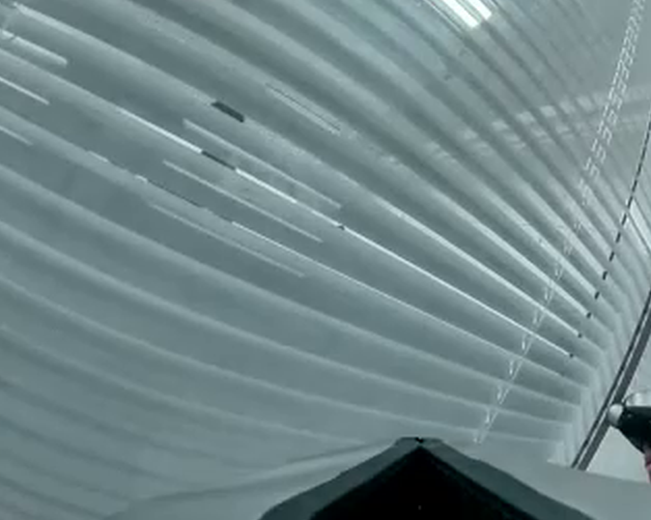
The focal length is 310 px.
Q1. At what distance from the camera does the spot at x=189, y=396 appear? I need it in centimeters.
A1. 15.9

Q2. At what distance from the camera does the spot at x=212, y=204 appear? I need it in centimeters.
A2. 15.3

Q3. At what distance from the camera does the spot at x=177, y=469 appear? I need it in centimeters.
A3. 16.0

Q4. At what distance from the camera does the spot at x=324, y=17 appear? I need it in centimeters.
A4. 15.2

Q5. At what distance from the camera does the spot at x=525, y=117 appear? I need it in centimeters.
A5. 19.1

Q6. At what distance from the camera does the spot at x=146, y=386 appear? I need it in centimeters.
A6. 15.3

